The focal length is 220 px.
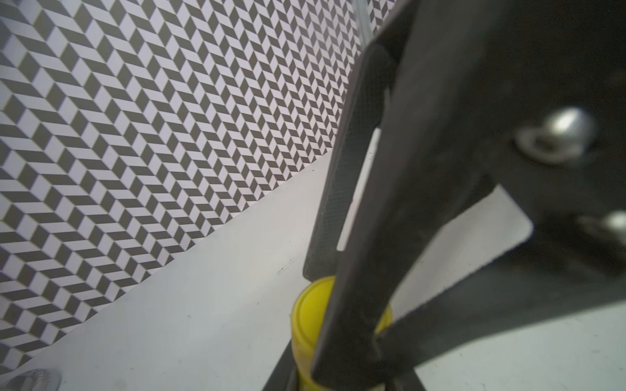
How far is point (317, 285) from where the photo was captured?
0.08 m

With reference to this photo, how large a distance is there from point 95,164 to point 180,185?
0.13 meters

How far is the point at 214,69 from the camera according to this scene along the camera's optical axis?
464mm

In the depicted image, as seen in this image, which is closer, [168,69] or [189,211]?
[168,69]

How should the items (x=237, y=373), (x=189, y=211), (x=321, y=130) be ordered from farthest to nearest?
(x=321, y=130) → (x=189, y=211) → (x=237, y=373)

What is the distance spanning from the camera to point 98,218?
403mm

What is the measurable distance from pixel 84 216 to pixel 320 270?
53.0 cm

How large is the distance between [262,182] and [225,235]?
181 millimetres

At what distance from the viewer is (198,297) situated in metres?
0.33

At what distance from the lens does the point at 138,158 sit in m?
0.42

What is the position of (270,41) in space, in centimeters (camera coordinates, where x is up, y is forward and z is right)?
(37.9, 52.3, -14.9)

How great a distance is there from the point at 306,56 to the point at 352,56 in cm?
17.6

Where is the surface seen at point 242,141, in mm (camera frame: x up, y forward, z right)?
(158, 535, -219)

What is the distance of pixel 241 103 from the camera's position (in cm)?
51.4

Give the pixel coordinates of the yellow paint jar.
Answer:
(305,352)

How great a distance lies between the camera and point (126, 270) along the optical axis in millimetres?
446

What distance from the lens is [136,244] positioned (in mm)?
448

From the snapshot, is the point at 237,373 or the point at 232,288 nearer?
the point at 237,373
